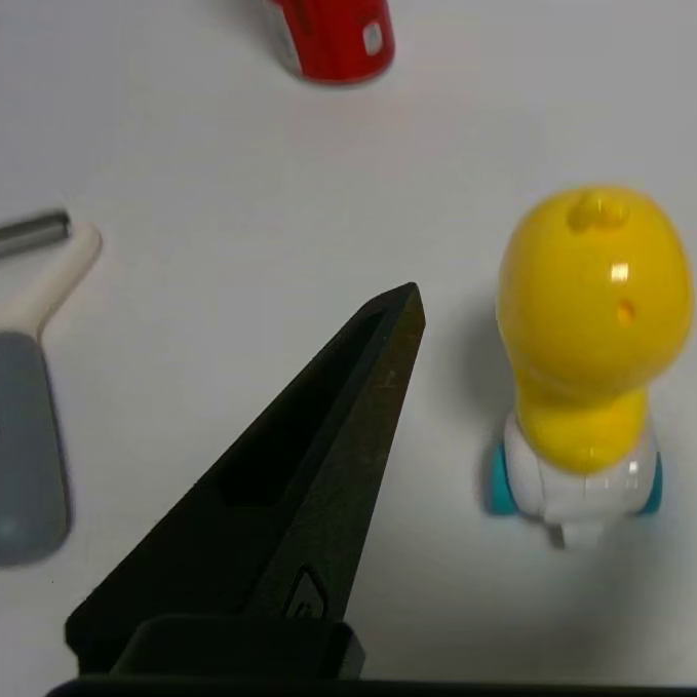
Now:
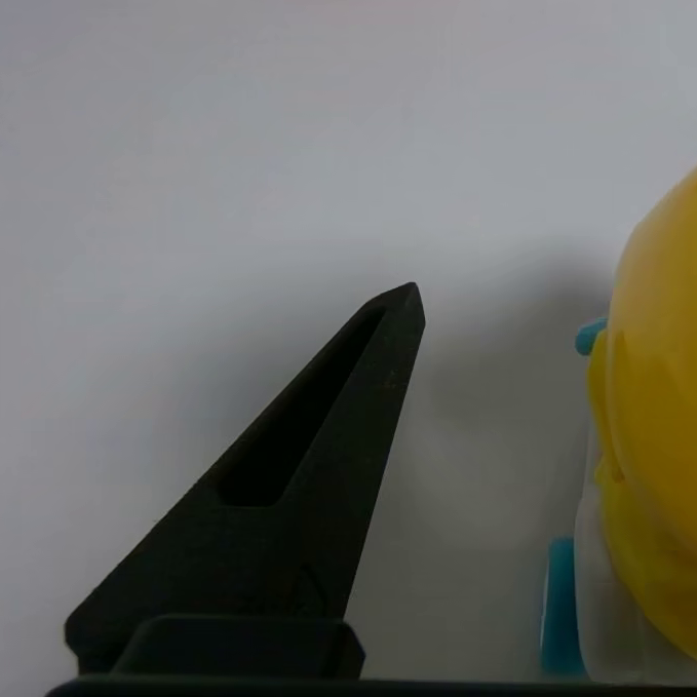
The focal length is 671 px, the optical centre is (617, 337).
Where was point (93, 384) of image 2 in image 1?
[207, 388]
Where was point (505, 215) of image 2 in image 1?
[458, 273]
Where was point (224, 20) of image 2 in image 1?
[266, 164]
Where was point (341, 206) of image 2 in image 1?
[352, 275]
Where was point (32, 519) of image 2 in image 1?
[180, 464]
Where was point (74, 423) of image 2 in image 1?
[198, 410]
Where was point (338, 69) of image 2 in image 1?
[344, 190]
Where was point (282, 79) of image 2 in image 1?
[308, 199]
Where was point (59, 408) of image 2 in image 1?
[188, 402]
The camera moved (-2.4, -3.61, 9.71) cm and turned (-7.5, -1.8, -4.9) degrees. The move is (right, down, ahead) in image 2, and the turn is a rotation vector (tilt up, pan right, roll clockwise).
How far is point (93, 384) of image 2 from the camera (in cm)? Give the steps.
In image 1: (207, 388)
Lens distortion: small
With the camera's turn undone = (207, 388) rotated by (7.5, 1.8, 4.9) degrees = (236, 266)
Disparity in x = 236 − 93 = 143 px
Pixels from centre = 236 − 617 = -381 px
Depth = (focal length × move right − pixels from centre × move ahead) ÷ disparity = (671 × (-2.4) − (-381) × 9.71) ÷ 143 = (-1610.4 − (-3699.51)) ÷ 143 = 2089.11 ÷ 143 = 14.6 cm
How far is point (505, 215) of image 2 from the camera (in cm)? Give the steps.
In image 1: (458, 273)
Lens distortion: small
With the camera's turn undone = (458, 273) rotated by (7.5, 1.8, 4.9) degrees = (487, 171)
Disparity in y = 171 − 215 = -44 px
Pixels from centre = 171 − 337 = -166 px
Depth = (focal length × move down − pixels from centre × move ahead) ÷ disparity = (671 × (-3.61) − (-166) × 9.71) ÷ (-44) = (-2422.31 − (-1611.86)) ÷ (-44) = -810.45 ÷ (-44) = 18.4 cm
